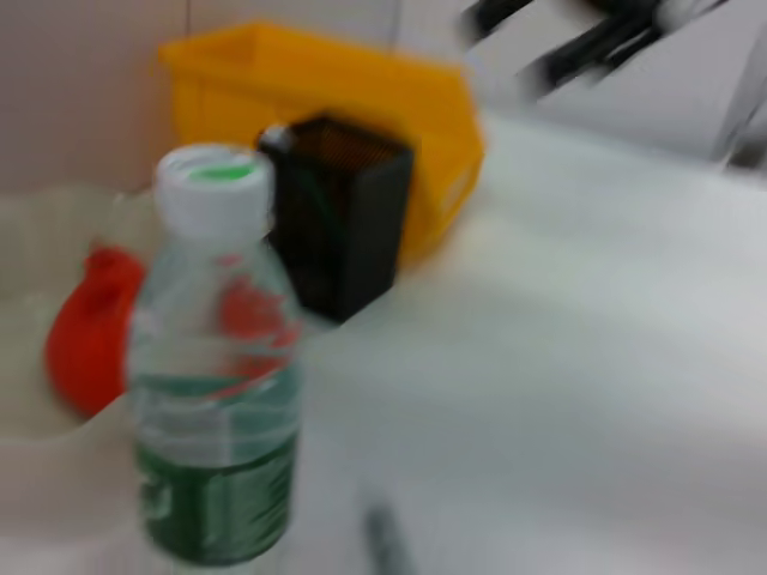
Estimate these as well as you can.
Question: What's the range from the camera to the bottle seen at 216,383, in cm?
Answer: It's about 22.3 centimetres away.

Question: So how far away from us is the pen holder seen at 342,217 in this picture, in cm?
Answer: Close to 41.7 centimetres.

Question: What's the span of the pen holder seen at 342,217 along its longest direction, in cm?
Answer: 13.0 centimetres.

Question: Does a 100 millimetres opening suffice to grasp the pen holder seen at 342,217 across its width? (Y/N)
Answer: Y

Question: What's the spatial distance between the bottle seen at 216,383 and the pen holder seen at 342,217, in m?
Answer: I get 0.208 metres.

